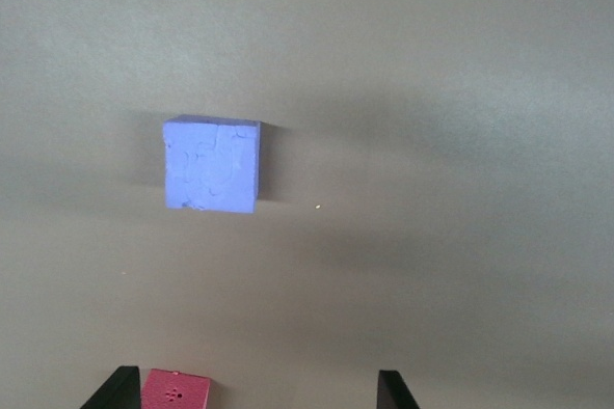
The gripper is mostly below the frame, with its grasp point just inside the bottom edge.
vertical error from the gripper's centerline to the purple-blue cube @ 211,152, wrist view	11 cm up
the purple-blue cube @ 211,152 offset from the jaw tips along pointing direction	11 cm
